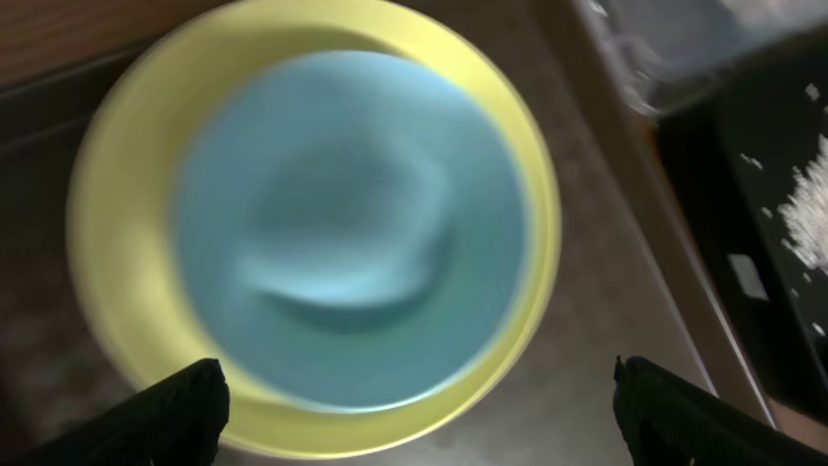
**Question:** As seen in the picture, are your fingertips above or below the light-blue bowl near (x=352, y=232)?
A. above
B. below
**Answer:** B

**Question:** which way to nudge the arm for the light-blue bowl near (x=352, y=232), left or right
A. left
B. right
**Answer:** A

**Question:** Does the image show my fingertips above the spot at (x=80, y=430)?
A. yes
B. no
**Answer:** A

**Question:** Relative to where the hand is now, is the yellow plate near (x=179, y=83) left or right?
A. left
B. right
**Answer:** A

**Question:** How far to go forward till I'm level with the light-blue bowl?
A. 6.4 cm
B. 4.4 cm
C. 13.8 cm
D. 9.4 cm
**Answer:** D

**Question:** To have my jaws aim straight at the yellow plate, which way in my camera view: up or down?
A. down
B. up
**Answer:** B

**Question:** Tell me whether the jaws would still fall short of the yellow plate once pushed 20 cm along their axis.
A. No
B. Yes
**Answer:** A

